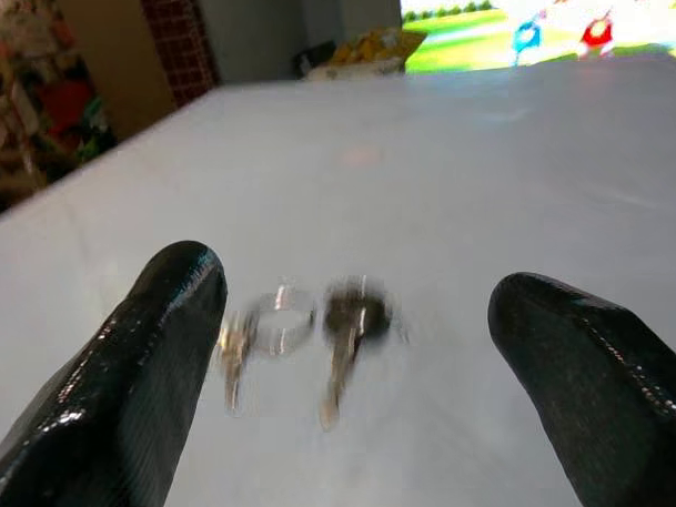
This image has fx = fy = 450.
### Depth order question: does pixel (x=410, y=201) come after pixel (x=351, y=403) going away from the camera?
Yes

### Range to pixel (x=331, y=316)? Reply in plain English.
Close to 0.269 m.

### What is the direct line distance between pixel (x=364, y=356) and pixel (x=351, y=403)? Reply in plain English.
It's about 0.030 m.

### Report the depth value at pixel (x=424, y=366). Reply in plain English.
Estimated at 0.227 m.

### For the log: distance between pixel (x=424, y=366) and pixel (x=331, y=316)? Reply in plain English.
Around 0.066 m, point to point.

### Which is farther out, pixel (x=263, y=320) or pixel (x=226, y=393)? Reply in plain English.
Pixel (x=263, y=320) is more distant.

### How far is pixel (x=226, y=393) from pixel (x=263, y=320)? Reply in plain English.
Looks like 0.055 m.

